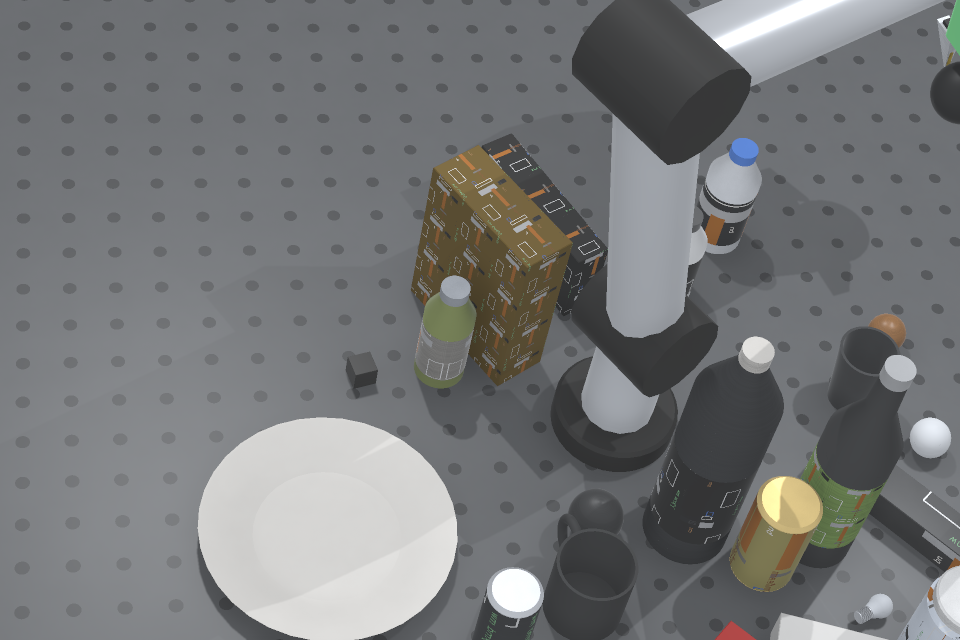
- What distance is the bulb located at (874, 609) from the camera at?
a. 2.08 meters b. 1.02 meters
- a
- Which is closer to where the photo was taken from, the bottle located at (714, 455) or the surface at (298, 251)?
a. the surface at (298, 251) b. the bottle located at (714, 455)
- b
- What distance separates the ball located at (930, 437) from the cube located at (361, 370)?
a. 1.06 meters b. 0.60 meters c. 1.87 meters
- b
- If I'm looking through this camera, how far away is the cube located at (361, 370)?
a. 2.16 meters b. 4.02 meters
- a
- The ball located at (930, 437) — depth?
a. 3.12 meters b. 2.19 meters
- b
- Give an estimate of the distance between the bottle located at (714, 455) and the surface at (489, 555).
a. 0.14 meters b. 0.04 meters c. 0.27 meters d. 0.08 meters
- c
